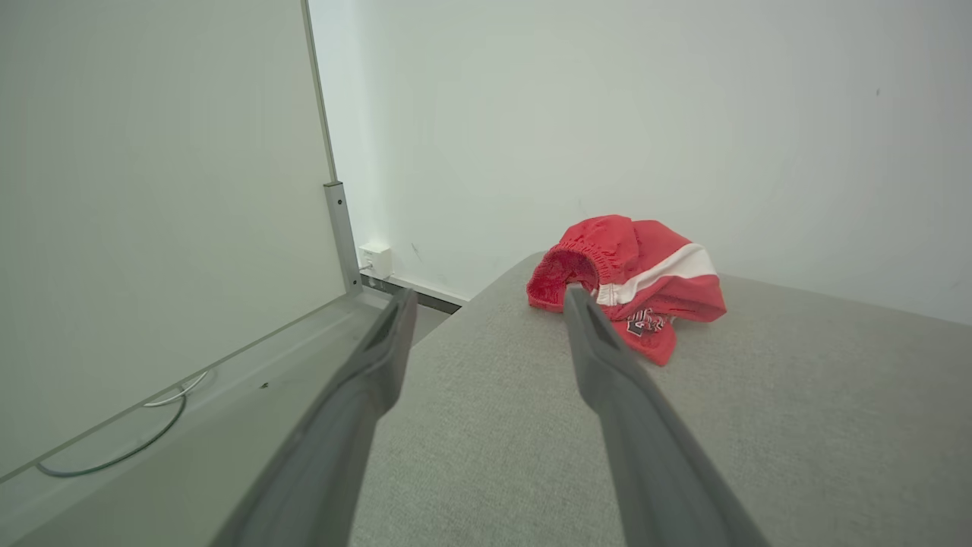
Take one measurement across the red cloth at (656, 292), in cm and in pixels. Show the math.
Real size ≈ 16.7 cm
Endpoints: (555, 245), (714, 319)
Size in the image = √((714 − 555)² + (319 − 245)²) = 175 px
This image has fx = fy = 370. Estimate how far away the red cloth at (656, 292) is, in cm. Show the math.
Distance = focal length × real size / size in the image = 370 × 16.7 / 175 = 35.3 cm
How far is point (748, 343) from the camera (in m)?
0.341
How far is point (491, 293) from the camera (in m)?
0.478
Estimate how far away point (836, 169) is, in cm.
52.4
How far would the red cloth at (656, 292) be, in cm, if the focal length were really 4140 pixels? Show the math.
Distance = focal length × real size / size in the image = 4140 × 16.7 / 175 = 395.1 cm
